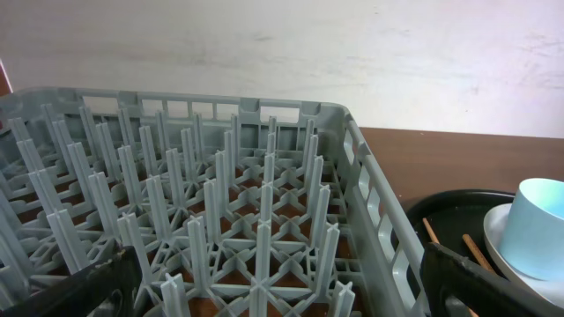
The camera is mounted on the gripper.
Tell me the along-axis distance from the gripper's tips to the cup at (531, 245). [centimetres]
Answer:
Looks like 14.7 centimetres.
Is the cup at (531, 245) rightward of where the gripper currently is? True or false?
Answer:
true
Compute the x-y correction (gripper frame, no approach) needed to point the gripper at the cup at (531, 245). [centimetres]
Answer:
You'd move 25.0 centimetres to the right and 13.0 centimetres down.
